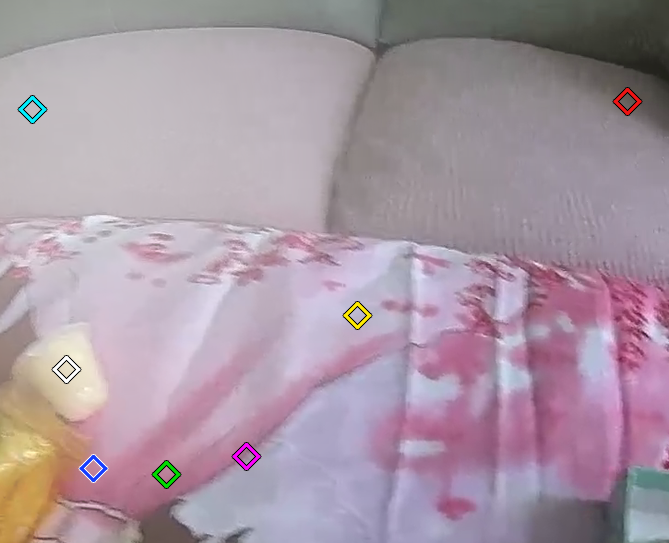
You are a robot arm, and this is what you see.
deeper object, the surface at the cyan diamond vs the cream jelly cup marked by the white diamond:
the surface at the cyan diamond
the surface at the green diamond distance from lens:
0.234 meters
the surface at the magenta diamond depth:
0.241 meters
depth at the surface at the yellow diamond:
0.310 meters
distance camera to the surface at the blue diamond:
0.234 meters
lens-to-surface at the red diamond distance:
0.589 meters
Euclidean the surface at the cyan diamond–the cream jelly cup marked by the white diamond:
0.498 meters
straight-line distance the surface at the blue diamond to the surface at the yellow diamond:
0.159 meters
